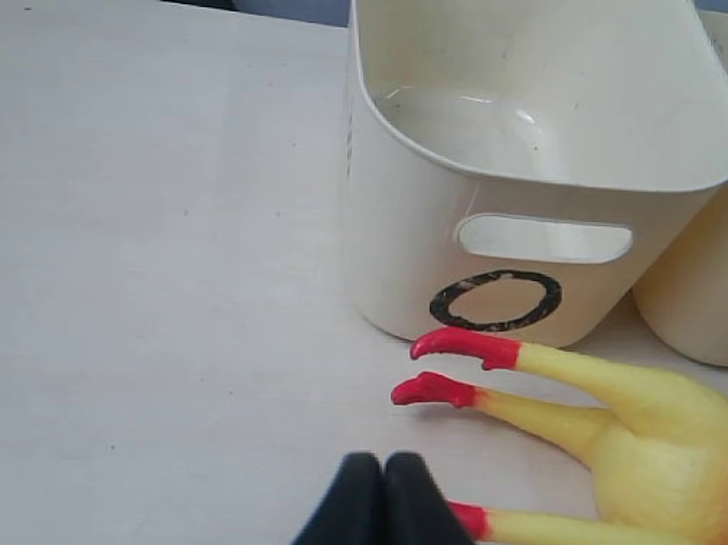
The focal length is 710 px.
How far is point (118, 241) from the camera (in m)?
0.406
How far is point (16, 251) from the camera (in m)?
0.391
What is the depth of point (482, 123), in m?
0.518
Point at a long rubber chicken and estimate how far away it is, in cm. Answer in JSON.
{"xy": [669, 439], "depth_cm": 29.9}
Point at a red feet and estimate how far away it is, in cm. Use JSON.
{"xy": [499, 352], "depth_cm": 31.1}
